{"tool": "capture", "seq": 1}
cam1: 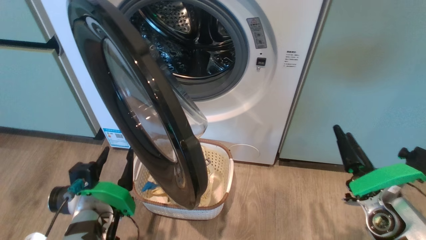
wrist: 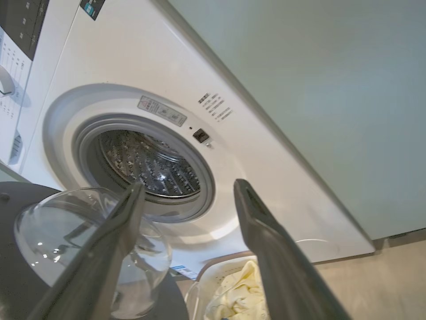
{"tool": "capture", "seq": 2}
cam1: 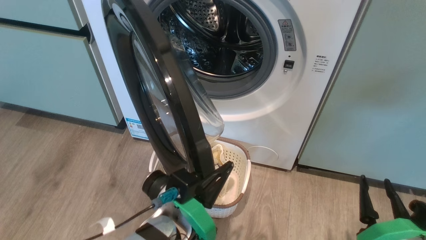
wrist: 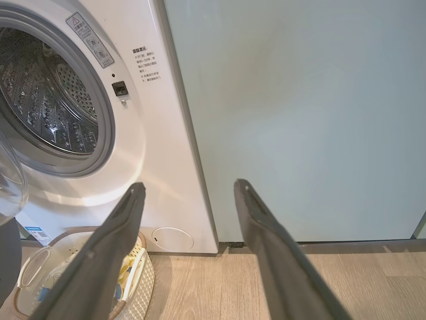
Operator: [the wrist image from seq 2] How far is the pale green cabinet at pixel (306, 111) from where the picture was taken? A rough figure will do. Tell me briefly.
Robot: The pale green cabinet at pixel (306, 111) is at a depth of 0.32 m.
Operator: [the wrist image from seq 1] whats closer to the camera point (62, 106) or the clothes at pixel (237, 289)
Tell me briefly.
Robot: Comparing point (62, 106) with the clothes at pixel (237, 289), the nearer to the camera is point (62, 106).
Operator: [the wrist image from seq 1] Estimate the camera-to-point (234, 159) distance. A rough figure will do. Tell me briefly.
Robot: Relative to the camera, point (234, 159) sits at a depth of 0.37 m.
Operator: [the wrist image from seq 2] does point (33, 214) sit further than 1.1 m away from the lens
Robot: no
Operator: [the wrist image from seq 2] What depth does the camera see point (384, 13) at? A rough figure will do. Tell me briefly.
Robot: From the lens, point (384, 13) is about 0.25 m away.
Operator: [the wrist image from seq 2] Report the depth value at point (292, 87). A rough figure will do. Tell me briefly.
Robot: The camera is separated from point (292, 87) by 0.30 m.
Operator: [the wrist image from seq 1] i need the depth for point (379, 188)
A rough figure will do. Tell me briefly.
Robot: The camera sees point (379, 188) at a depth of 0.35 m.
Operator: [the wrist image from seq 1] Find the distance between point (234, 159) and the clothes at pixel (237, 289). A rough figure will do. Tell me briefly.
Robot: Straight-line distance, point (234, 159) to the clothes at pixel (237, 289): 0.34 m.
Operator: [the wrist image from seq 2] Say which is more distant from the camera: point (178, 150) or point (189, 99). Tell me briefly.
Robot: Comparing point (178, 150) with point (189, 99), the object at greater depth is point (178, 150).
